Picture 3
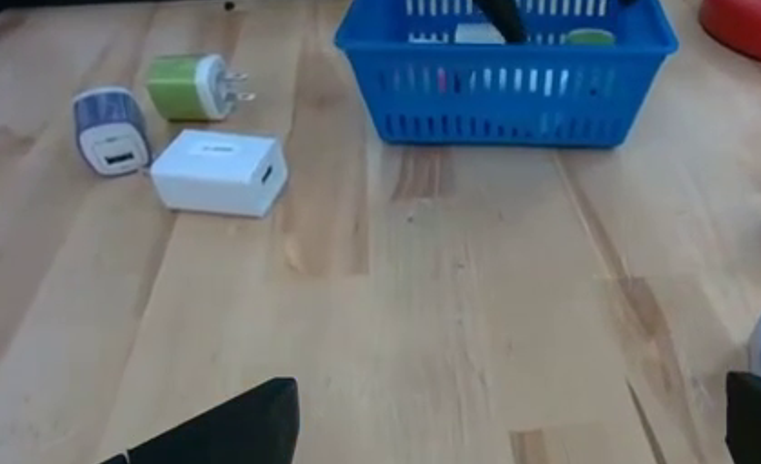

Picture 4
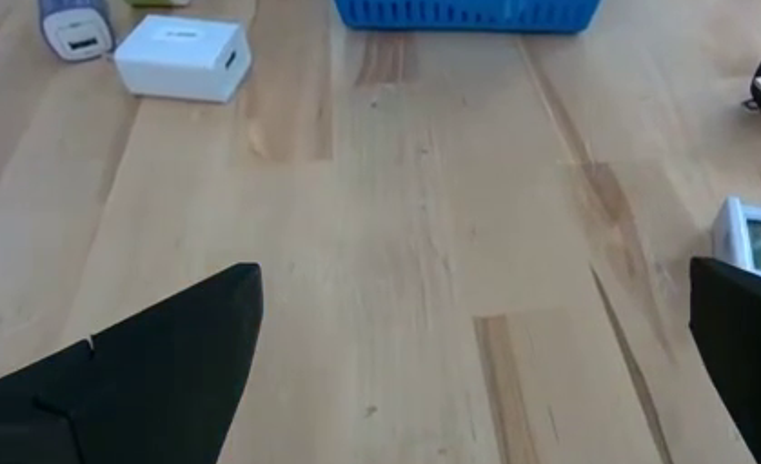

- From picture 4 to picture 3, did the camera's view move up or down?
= up
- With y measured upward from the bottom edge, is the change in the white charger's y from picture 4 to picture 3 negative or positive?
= negative
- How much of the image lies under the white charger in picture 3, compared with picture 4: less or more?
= less
